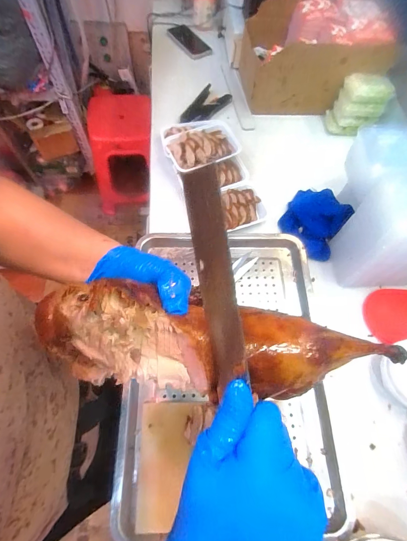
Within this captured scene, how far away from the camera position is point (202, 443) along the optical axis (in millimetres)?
198

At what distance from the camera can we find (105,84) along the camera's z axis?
4.980ft

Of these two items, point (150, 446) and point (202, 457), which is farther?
point (150, 446)

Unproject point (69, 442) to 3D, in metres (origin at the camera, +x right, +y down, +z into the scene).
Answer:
(-0.142, 0.182, 0.316)

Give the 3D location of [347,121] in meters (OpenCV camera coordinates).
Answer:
(0.369, -0.384, 0.733)

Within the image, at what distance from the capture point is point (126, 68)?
1.405 meters

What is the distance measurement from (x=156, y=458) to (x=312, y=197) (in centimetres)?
57.0

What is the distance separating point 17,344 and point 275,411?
0.198 meters

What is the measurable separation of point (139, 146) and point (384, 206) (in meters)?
1.000

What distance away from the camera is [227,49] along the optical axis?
0.869 m

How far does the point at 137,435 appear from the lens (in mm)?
458

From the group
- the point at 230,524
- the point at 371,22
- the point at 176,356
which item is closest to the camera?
the point at 230,524

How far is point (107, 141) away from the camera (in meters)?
1.197

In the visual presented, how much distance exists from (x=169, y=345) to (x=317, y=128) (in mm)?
809

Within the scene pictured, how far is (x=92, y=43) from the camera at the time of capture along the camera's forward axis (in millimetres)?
1325

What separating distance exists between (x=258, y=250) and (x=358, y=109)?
454 mm

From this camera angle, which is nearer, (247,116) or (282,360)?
(282,360)

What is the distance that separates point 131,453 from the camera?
453 millimetres

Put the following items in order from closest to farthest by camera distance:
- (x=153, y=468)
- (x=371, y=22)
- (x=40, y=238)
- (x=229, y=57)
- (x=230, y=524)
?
1. (x=230, y=524)
2. (x=40, y=238)
3. (x=153, y=468)
4. (x=371, y=22)
5. (x=229, y=57)

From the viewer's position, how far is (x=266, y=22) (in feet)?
2.420

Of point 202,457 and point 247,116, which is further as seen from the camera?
point 247,116

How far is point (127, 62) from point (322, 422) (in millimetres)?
1656

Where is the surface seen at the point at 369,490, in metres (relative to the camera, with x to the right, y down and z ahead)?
(0.264, 0.349, 0.473)
